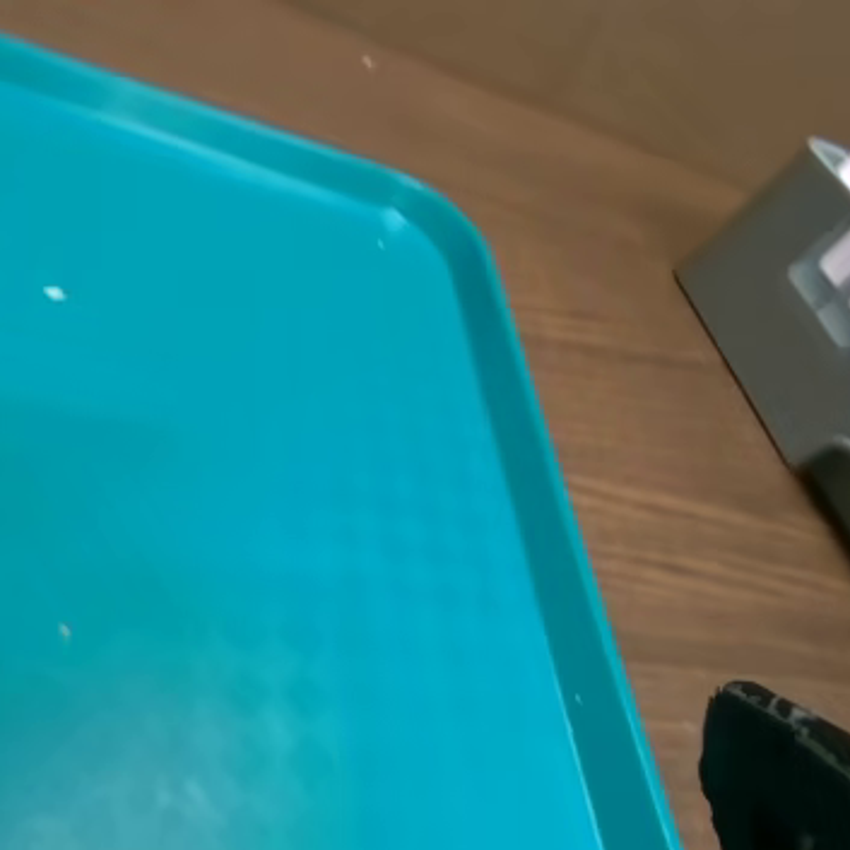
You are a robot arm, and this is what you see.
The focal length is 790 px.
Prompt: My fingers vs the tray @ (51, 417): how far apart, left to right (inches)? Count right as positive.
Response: -3.4

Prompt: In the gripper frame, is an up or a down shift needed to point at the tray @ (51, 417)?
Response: down

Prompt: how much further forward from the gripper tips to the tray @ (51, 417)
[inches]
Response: 5.8

